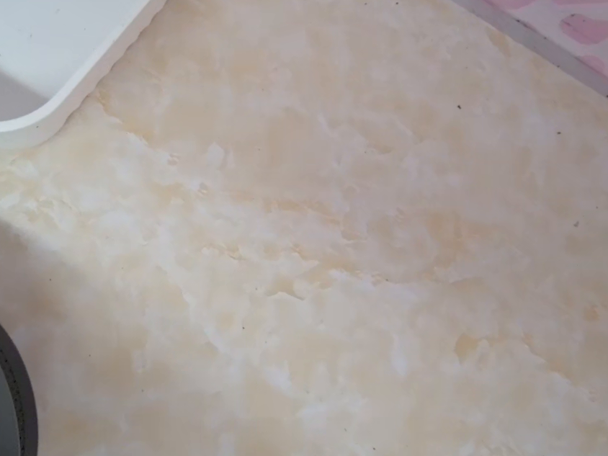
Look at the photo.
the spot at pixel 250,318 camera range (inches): 13.0
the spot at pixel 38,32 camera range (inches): 11.9
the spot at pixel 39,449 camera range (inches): 10.3
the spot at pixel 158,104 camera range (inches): 13.0
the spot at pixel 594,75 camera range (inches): 19.9
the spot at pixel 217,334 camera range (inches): 12.5
